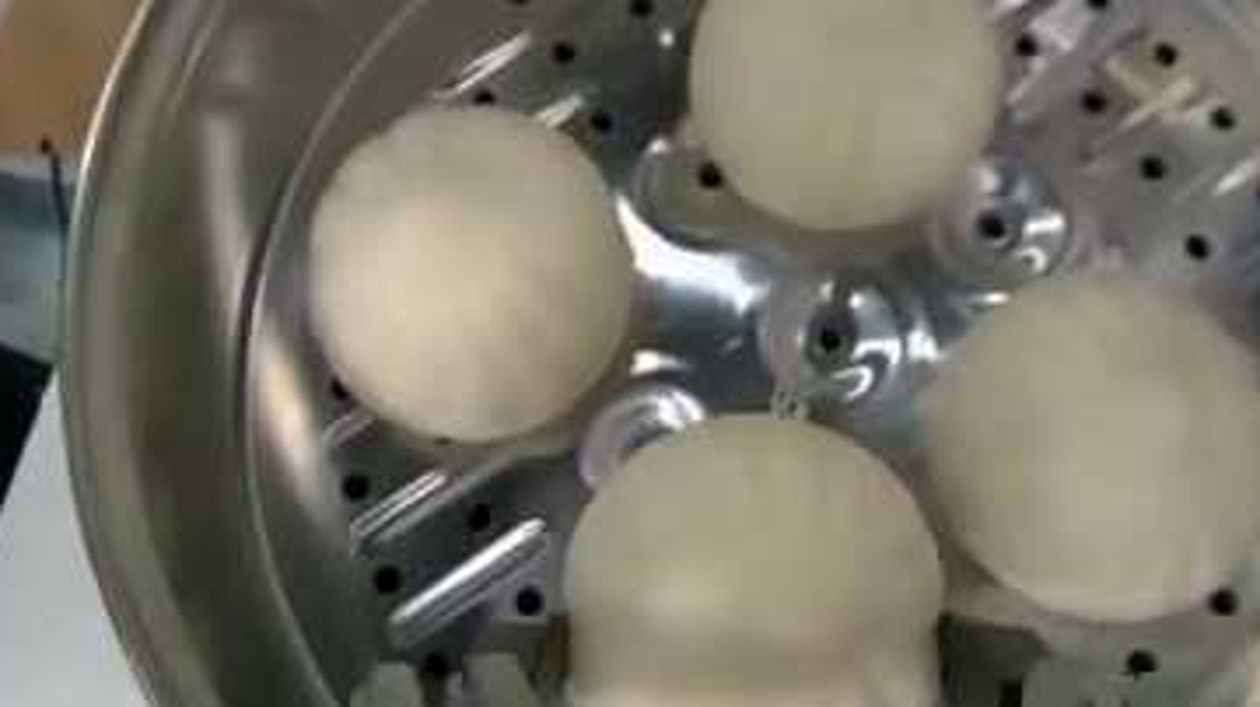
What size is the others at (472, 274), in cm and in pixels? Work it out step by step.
Physical size ≈ 7.5 cm
Endpoints: (472, 106), (472, 442)
Apparent size = 442 − 106 = 336 px
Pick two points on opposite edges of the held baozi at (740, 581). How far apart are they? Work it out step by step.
Physical size ≈ 7.9 cm
Endpoints: (565, 581), (943, 581)
Apparent size = 943 − 565 = 378 px
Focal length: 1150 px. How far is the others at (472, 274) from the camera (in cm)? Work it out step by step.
Distance from the camera = focal length × physical size ÷ apparent size = 1150 × 7.5 ÷ 336 = 25.7 cm
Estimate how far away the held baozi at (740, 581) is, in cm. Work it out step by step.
Distance from the camera = focal length × physical size ÷ apparent size = 1150 × 7.9 ÷ 378 = 24.0 cm
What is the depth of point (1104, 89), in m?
0.29
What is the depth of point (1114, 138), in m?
0.29
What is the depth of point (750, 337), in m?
0.28
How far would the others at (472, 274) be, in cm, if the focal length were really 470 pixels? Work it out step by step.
Distance from the camera = focal length × physical size ÷ apparent size = 470 × 7.5 ÷ 336 = 10.5 cm
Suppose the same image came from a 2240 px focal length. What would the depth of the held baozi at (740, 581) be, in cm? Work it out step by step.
Distance from the camera = focal length × physical size ÷ apparent size = 2240 × 7.9 ÷ 378 = 46.8 cm
